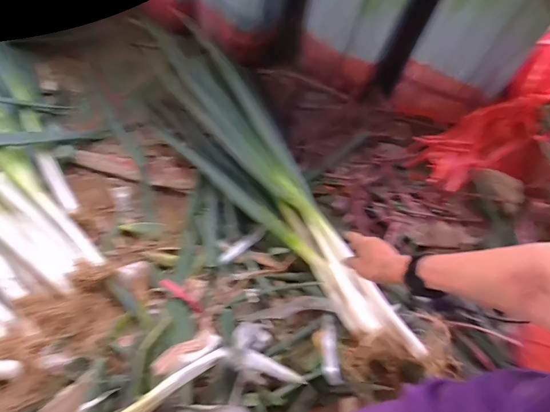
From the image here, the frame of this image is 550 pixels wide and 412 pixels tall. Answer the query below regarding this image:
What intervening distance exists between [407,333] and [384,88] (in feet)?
2.226

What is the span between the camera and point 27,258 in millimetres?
687

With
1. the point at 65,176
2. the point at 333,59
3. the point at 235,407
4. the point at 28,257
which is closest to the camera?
the point at 235,407

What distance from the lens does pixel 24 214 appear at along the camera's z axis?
0.723 m

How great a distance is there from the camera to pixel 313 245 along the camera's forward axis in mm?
741

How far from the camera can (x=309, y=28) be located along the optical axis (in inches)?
36.58

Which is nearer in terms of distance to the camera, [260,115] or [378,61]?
[260,115]

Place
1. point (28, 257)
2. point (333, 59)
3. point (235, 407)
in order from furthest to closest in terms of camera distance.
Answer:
point (333, 59) → point (28, 257) → point (235, 407)

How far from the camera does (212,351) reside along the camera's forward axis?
2.014 feet

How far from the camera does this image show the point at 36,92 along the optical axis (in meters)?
0.933

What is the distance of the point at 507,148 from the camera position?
917 mm

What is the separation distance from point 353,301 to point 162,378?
396 mm

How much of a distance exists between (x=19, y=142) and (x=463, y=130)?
116.5 cm

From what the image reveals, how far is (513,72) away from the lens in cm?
82.1

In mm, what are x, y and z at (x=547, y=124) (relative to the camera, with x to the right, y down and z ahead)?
(689, -206, 837)

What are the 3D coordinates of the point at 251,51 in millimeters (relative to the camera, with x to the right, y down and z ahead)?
(-72, -484, 1036)

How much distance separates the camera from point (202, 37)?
83.4 centimetres

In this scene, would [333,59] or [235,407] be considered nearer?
[235,407]

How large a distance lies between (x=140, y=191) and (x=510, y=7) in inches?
37.58

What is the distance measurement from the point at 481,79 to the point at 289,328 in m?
0.797

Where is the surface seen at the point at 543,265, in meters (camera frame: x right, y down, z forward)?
(0.249, 0.055, 0.307)

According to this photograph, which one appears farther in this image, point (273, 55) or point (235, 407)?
point (273, 55)

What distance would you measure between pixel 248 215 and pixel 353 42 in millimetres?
549
